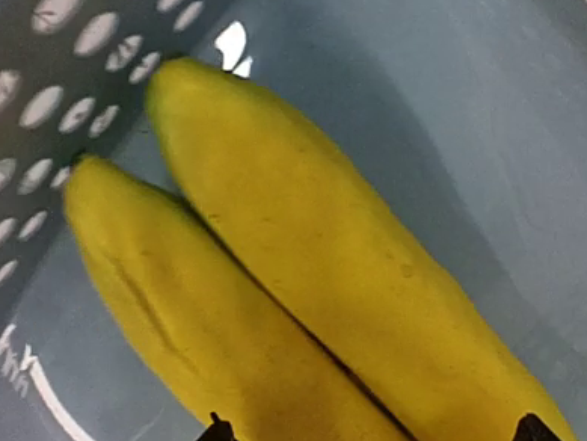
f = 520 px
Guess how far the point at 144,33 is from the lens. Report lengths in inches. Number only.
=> 3.6
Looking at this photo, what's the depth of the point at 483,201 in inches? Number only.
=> 5.5
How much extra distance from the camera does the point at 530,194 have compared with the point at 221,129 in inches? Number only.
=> 1.3
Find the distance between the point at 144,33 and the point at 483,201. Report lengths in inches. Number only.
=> 4.0
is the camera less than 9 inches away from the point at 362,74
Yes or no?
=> Yes
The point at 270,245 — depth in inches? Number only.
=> 4.3
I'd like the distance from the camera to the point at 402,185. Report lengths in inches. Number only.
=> 5.4
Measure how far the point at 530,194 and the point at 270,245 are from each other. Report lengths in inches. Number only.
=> 3.2
